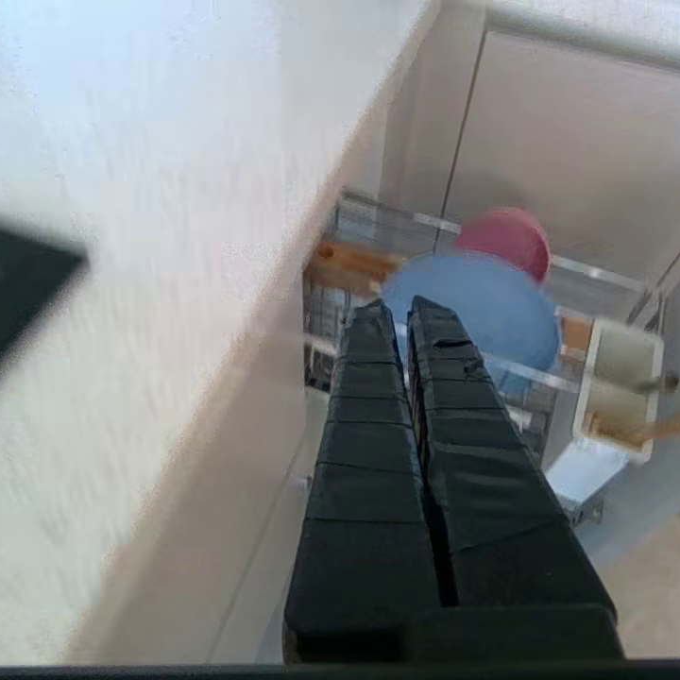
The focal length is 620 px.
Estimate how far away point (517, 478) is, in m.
0.083
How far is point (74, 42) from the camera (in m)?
0.425
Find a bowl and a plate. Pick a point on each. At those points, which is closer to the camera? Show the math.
Bowl: at (508, 242), depth ≈ 69.1 cm
Plate: at (484, 308), depth ≈ 62.8 cm
Comparison: 62.8 < 69.1
Closer: plate
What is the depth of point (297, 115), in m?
0.389
